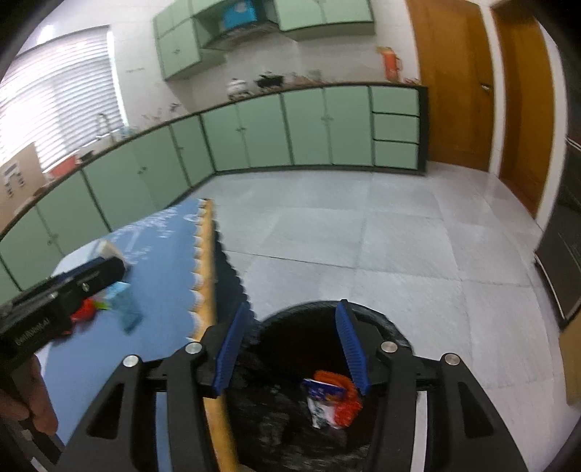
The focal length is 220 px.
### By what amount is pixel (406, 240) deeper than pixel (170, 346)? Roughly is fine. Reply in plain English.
It's 82 cm deeper.

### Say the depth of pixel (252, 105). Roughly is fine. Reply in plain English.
I'd say 168 cm.

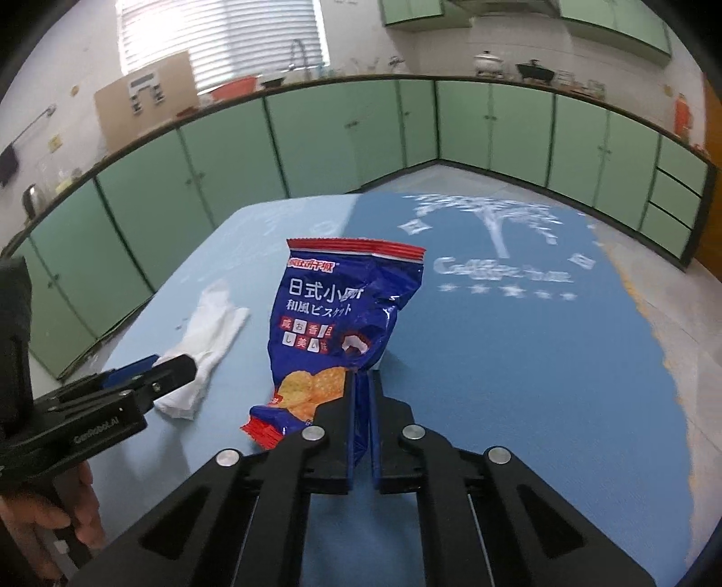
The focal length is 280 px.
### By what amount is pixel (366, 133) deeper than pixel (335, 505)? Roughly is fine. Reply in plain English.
It's 134 cm deeper.

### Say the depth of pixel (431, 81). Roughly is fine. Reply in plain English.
I'd say 152 cm.

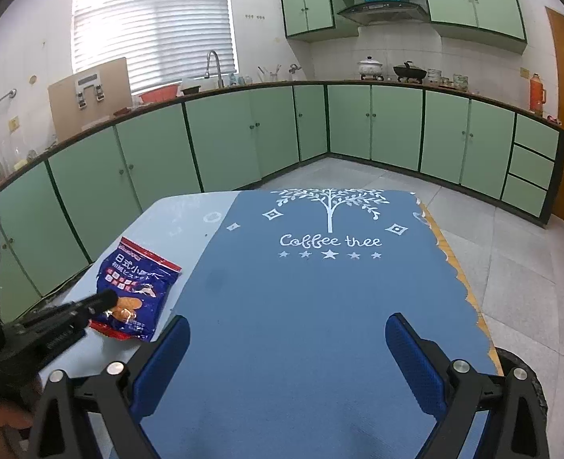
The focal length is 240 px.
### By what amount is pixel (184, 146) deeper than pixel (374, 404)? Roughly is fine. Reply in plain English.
It's 121 cm deeper.

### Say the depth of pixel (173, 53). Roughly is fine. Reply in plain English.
I'd say 145 cm.

